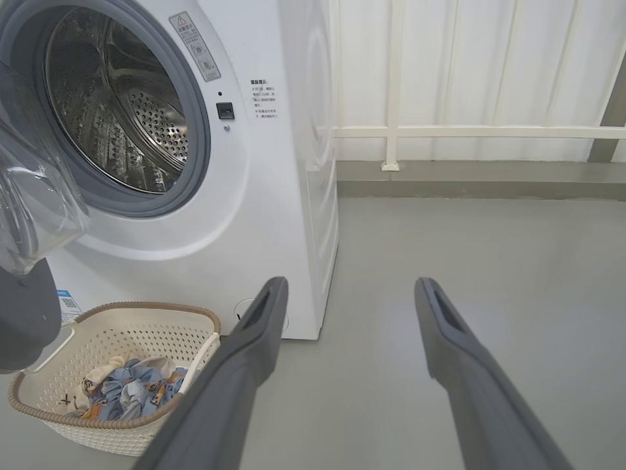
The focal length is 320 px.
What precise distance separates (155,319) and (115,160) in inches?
12.43

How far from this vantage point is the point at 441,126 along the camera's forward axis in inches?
44.29

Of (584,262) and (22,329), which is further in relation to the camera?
(584,262)

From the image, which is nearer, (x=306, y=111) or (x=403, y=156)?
(x=306, y=111)

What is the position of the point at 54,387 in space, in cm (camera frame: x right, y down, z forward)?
(-41.2, 24.3, 53.0)

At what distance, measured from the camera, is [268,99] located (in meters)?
0.40

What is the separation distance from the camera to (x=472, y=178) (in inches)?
45.81

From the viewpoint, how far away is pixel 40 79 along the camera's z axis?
0.51m

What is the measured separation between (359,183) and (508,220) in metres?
0.53

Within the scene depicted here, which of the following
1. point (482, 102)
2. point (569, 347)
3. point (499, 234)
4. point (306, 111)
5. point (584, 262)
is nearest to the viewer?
point (306, 111)

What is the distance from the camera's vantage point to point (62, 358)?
0.55 metres

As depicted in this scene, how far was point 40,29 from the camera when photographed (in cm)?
45.4

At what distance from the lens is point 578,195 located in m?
1.08

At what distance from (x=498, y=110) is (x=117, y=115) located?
3.811 ft

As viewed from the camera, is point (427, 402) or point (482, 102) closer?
point (427, 402)

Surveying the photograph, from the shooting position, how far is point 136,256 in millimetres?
589

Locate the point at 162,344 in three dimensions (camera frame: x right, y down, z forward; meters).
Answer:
(-0.287, 0.209, 0.636)

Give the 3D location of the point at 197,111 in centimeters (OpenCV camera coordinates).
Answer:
(-15.4, -16.5, 44.1)

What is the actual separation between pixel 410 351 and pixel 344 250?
1.242 feet

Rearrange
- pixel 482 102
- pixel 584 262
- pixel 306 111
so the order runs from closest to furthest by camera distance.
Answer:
pixel 306 111
pixel 584 262
pixel 482 102

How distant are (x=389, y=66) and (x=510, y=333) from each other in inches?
36.32

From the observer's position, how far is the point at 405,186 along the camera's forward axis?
1.21 metres

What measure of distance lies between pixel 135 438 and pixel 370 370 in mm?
370
